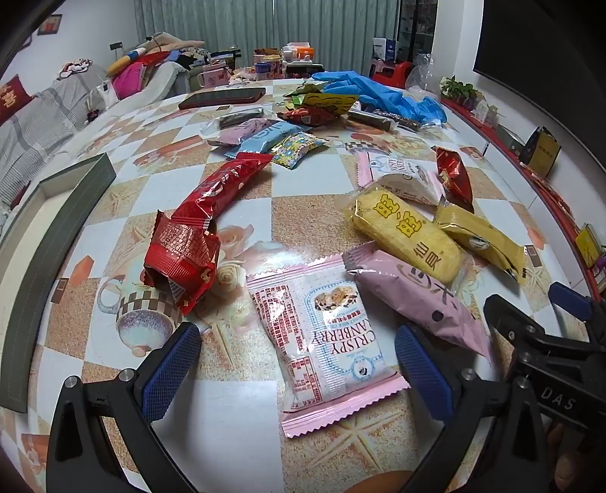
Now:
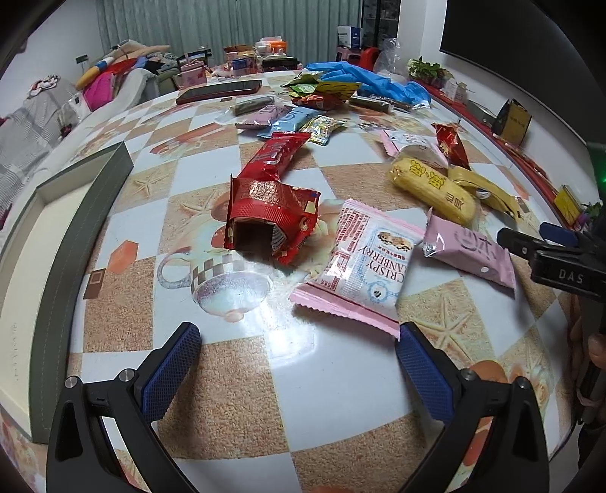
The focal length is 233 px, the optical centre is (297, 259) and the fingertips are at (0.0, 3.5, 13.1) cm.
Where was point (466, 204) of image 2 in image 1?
[444, 261]
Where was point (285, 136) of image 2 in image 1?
[246, 158]
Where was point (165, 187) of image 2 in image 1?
[129, 206]
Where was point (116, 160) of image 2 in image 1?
[97, 170]
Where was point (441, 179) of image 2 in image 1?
[417, 222]
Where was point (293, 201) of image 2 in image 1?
[200, 250]
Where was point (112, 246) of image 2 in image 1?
[78, 258]
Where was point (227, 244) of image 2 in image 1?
[147, 281]
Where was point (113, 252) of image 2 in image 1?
[76, 264]
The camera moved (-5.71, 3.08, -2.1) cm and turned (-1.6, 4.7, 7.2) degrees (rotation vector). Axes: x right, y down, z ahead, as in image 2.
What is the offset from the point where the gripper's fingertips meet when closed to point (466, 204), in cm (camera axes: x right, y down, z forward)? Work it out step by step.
Match in image 1: (444, 261)
Lens distortion: too large to triangulate
Depth ≈ 14.6 cm
Right of the camera ≈ 13.4 cm
Down from the camera ≈ -4.3 cm
Offset = (right, down, depth) - fingertips = (13.4, -4.3, 14.6) - (0.0, 3.5, 13.1) = (13.4, -7.8, 1.5) cm
Between the fingers? no
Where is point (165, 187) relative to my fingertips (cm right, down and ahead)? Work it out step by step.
Match in image 1: (129, 206)
Lens distortion: too large to triangulate
Depth ≈ 17.7 cm
Right of the camera ≈ -11.7 cm
Down from the camera ≈ -6.3 cm
Offset = (right, down, depth) - fingertips = (-11.7, -6.3, 17.7) - (0.0, 3.5, 13.1) = (-11.7, -9.8, 4.6) cm
Between the fingers? no
